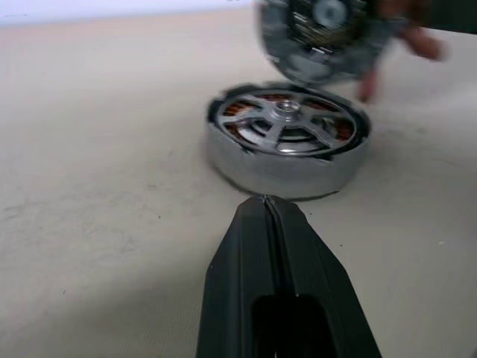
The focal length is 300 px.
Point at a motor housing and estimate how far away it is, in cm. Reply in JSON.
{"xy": [287, 160], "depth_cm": 14.4}
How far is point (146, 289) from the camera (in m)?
0.11
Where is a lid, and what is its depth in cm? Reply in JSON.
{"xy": [320, 37], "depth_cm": 15.1}
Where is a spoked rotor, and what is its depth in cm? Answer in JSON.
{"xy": [287, 124], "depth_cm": 16.1}
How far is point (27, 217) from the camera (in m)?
0.14
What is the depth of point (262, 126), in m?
0.17
